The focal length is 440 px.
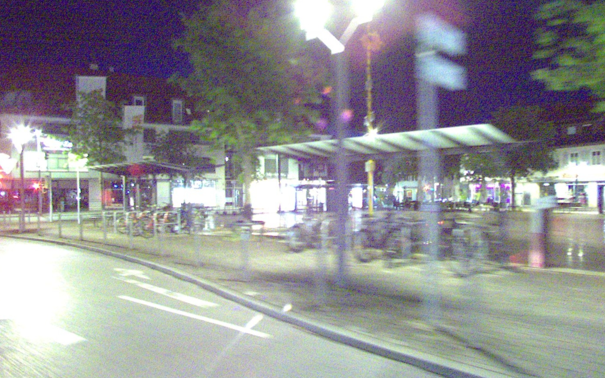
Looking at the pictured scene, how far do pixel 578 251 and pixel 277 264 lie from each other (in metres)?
7.43

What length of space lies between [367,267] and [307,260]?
140cm

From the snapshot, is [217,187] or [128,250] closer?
[128,250]

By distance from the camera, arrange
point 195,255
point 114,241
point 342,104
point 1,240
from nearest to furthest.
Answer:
point 342,104
point 195,255
point 114,241
point 1,240

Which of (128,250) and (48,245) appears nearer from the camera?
(128,250)

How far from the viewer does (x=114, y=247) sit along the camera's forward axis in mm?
12288

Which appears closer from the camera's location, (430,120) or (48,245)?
(430,120)

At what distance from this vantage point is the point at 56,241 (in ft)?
48.5

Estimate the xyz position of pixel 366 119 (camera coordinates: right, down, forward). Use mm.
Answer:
(3821, -4085, 26739)

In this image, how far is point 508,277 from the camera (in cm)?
729

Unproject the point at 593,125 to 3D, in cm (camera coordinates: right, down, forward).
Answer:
(2867, -608, 4520)

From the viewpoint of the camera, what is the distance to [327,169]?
218 ft

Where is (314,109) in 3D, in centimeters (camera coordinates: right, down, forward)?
(32, -234, 1334)

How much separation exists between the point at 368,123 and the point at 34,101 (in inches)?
1527

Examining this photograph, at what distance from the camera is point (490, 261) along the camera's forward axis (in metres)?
7.82

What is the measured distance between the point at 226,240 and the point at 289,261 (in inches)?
175

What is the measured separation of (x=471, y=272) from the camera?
7545 mm

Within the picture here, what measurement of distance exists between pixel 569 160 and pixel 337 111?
4853 cm

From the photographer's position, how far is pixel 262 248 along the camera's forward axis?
437 inches

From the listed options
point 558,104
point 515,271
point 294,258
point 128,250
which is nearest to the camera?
point 515,271

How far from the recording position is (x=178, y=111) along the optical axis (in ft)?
178

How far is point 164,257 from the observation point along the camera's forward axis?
32.8 feet

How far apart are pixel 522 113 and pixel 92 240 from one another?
3891 centimetres
